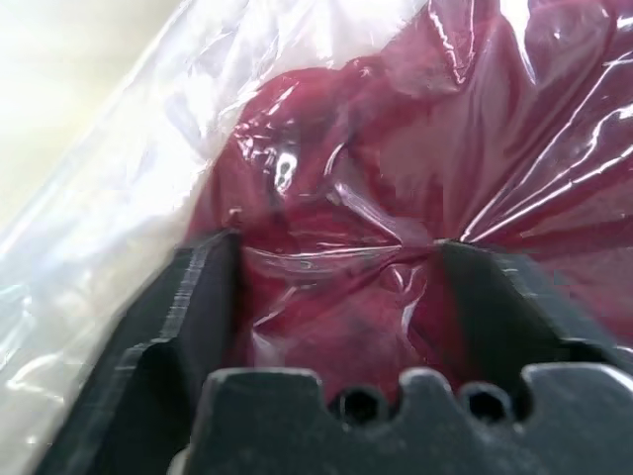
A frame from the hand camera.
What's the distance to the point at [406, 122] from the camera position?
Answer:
10.6 cm
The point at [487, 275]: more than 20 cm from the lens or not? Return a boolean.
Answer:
false
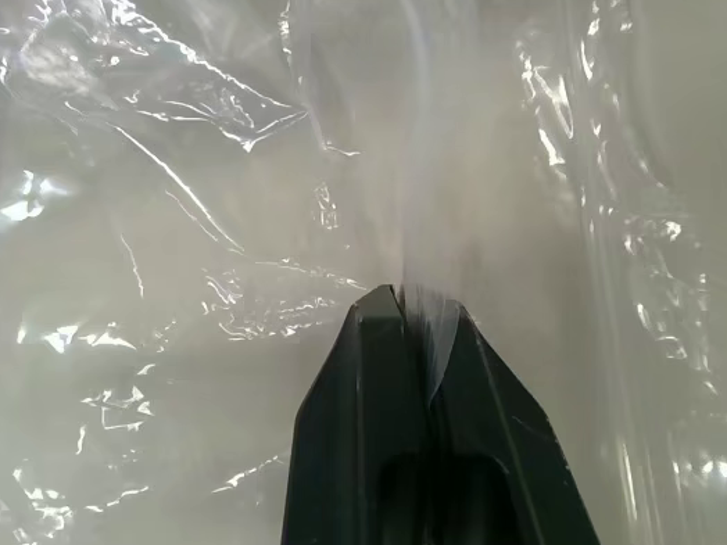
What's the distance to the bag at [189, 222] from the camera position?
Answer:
12.0 cm
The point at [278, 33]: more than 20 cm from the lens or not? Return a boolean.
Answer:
false
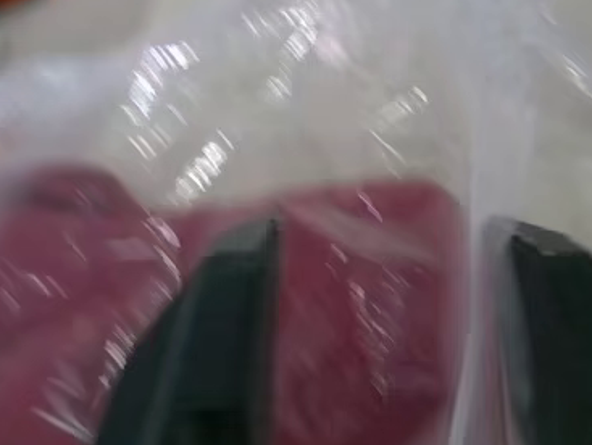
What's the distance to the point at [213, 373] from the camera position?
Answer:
6.5 cm
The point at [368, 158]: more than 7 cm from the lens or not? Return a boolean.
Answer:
true
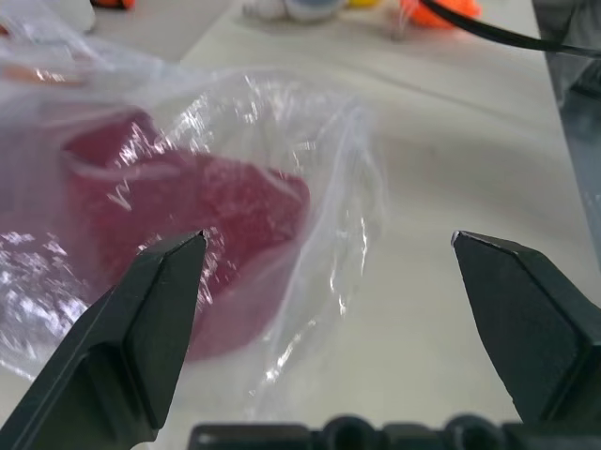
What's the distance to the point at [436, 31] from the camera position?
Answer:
42.3 cm
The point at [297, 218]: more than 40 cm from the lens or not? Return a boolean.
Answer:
false
